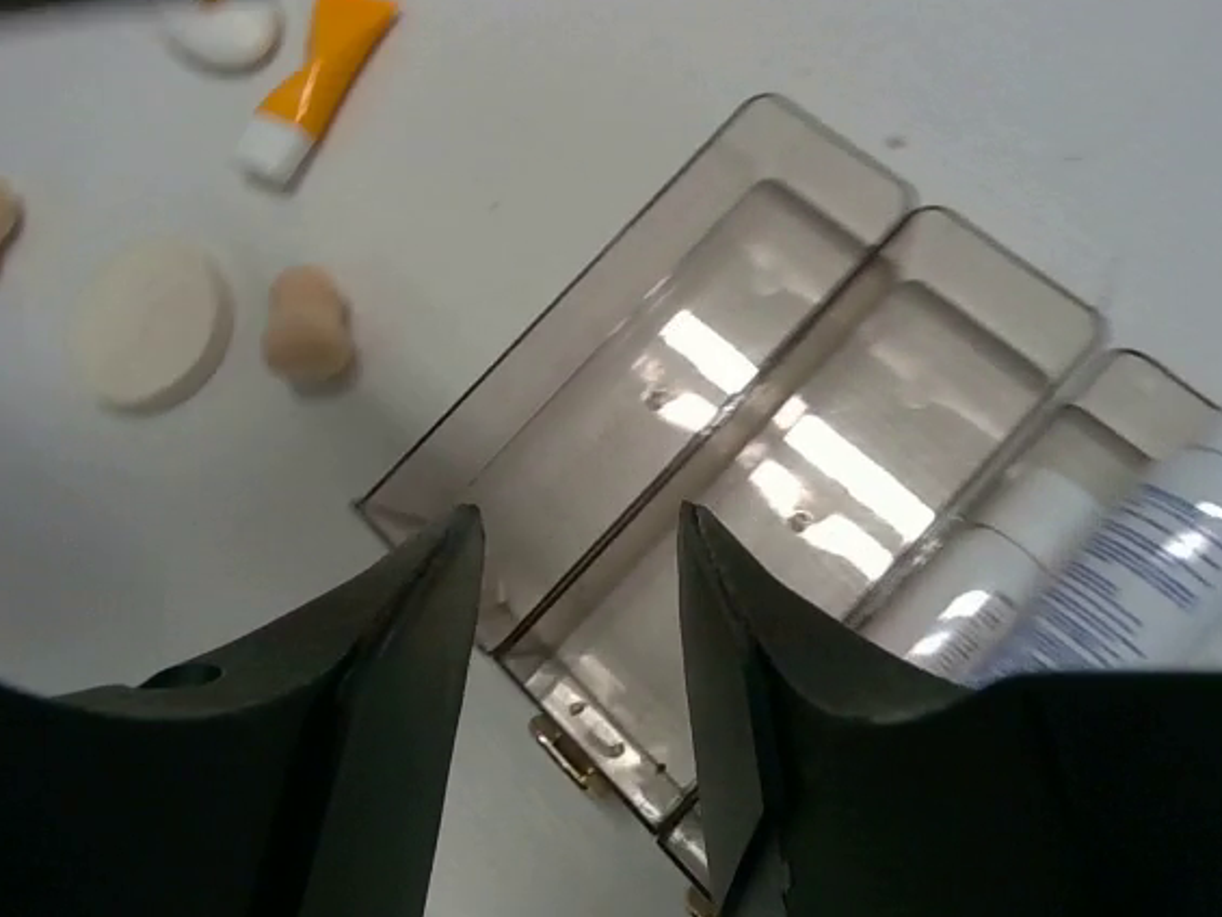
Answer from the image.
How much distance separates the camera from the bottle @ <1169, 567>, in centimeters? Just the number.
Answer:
23.3
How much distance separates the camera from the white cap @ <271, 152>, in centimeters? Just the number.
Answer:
42.0
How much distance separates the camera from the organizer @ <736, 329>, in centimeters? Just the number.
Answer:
36.9
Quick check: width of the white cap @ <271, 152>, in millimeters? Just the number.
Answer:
32
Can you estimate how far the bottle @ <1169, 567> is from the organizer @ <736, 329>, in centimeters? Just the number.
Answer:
18.8
